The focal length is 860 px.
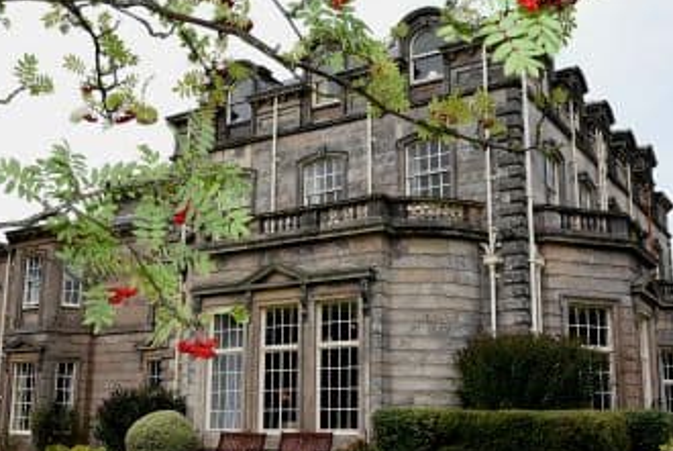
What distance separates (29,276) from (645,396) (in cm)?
2123

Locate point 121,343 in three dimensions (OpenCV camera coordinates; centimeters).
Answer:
(-732, 403, 2888)

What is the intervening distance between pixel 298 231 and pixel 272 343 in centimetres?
268

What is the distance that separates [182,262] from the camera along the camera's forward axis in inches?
151

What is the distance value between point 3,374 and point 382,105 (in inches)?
1137

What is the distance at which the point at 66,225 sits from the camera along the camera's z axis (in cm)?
365

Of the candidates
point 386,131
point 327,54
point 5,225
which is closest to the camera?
point 5,225

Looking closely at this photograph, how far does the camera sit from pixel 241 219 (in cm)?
368

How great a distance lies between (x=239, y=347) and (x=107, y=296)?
16561 millimetres

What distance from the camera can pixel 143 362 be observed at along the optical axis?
28.3 m

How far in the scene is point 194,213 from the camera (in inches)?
147

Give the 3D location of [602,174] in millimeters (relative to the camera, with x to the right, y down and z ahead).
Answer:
(8282, -1586, 27333)

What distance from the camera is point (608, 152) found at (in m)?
29.6

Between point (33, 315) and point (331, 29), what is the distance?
94.7 feet

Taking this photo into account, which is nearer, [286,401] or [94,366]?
[286,401]

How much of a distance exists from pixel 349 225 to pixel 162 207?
1532 cm

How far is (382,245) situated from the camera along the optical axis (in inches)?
741

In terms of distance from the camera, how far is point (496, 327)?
19.2 meters

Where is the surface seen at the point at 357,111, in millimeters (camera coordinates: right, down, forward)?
(586, -3194, 24174)

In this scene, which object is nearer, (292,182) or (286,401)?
(286,401)

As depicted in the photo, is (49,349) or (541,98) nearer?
(541,98)

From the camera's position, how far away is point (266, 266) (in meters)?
19.9

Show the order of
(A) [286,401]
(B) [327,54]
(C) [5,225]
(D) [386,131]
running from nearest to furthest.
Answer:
1. (C) [5,225]
2. (B) [327,54]
3. (A) [286,401]
4. (D) [386,131]
